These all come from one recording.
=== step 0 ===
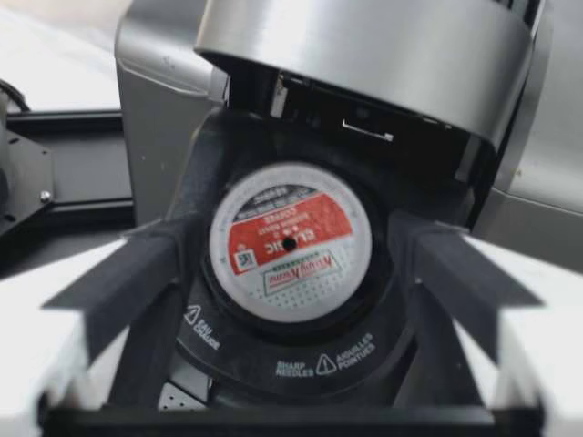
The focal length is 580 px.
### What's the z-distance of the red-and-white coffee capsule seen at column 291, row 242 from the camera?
175mm

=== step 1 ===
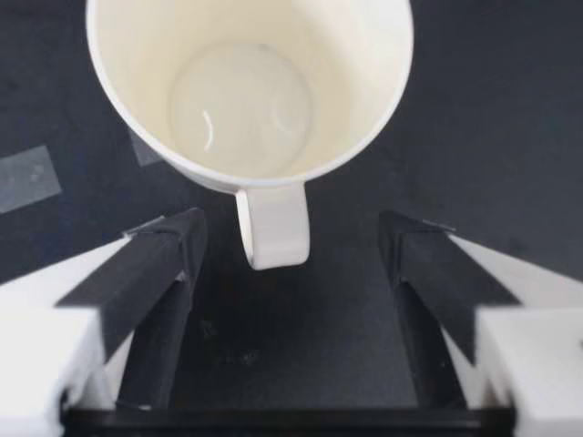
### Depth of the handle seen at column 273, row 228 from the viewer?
146mm

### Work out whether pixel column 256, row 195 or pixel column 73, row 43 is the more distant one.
Pixel column 73, row 43

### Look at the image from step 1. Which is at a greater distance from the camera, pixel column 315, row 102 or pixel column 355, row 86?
Pixel column 315, row 102

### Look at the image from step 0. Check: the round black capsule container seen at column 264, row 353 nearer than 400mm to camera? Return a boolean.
True

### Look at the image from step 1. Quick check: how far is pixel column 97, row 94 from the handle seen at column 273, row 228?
103mm

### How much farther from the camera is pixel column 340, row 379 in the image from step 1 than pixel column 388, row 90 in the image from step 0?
71mm

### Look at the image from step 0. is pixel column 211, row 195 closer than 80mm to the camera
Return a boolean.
False

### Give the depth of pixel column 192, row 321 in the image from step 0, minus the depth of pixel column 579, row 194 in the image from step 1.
-48mm

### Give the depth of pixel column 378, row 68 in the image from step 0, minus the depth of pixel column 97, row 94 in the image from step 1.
-67mm

